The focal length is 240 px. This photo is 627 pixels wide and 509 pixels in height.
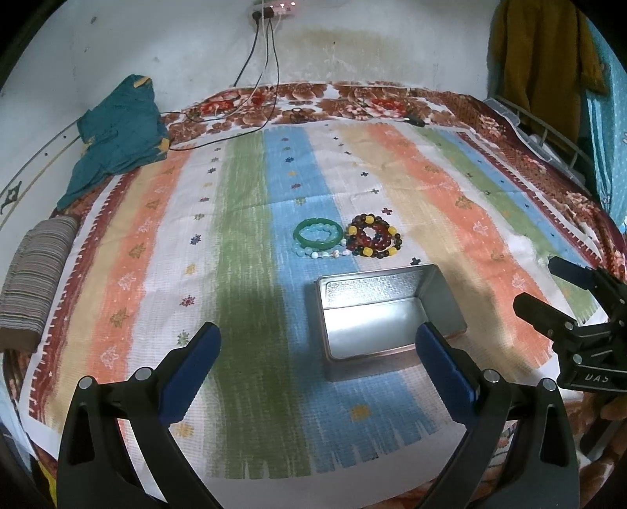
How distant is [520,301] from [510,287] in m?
0.25

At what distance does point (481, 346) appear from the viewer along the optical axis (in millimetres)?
234

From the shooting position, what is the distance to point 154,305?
0.28 metres

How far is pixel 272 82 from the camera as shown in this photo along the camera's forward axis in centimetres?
79.2

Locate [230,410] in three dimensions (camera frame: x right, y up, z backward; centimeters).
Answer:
(-8.8, -15.3, -19.6)

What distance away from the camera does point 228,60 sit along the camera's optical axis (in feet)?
2.19

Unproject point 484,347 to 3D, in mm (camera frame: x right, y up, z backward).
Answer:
(209, -112, -233)

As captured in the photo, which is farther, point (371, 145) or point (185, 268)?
point (371, 145)

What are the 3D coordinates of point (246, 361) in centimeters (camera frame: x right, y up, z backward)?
(-7.6, -11.1, -23.5)

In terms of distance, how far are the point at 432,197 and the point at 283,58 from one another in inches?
32.39

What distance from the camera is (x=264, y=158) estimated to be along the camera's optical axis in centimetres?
52.8

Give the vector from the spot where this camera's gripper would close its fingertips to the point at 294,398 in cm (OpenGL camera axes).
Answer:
(-2.3, -10.5, -7.8)

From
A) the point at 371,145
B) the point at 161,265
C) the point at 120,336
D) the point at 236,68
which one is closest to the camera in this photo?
the point at 120,336

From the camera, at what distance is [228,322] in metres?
0.27

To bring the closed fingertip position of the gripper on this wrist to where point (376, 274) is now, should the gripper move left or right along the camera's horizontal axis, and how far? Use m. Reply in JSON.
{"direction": "right", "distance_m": 0.062}

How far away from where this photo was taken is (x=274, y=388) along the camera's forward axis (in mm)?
216

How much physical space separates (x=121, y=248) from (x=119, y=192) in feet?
0.87

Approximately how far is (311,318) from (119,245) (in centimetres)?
39.8

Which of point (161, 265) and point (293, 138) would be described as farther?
point (293, 138)

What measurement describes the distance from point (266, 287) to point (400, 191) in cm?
31.3

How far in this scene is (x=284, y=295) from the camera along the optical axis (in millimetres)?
297

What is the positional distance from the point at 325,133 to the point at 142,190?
0.52 meters

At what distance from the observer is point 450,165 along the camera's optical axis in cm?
54.4

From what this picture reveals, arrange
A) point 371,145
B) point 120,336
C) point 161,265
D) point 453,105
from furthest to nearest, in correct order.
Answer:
point 453,105 > point 371,145 > point 161,265 > point 120,336

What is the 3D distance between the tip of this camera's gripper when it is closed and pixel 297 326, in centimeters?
14.6

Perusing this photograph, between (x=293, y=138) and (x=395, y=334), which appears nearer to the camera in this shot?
(x=395, y=334)

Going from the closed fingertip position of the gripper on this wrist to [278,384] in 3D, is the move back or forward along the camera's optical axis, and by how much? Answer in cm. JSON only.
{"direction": "forward", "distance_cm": 8.9}
